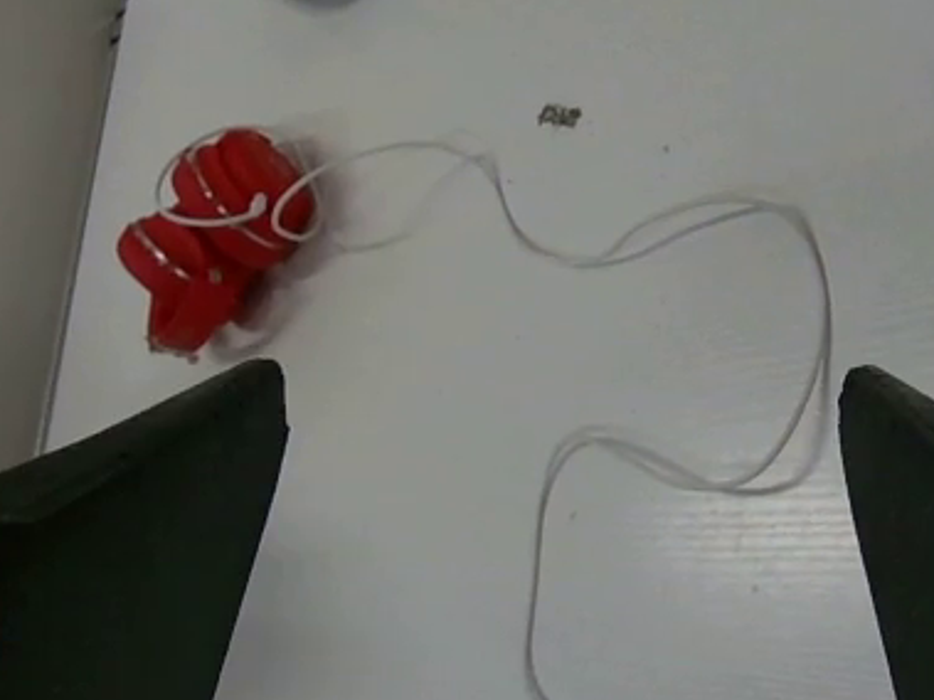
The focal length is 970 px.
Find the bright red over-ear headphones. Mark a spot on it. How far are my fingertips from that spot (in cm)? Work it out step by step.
Where the fingertips would meet: pixel (558, 383), depth ~ 14.9 cm
Bright red over-ear headphones: pixel (198, 255), depth ~ 56.4 cm
Ahead = object depth - fingertip depth = 56.4 - 14.9 = 41.5 cm
Right of the fingertips ~ -22.7 cm
Down from the fingertips ~ -2.2 cm
Total distance = sqrt(ahead**2 + right**2 + down**2) = sqrt(41.5**2 + (-22.7)**2 + (-2.2)**2) = 47.4 cm
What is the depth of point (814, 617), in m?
0.336
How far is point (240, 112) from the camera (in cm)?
70.2
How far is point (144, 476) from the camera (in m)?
0.103
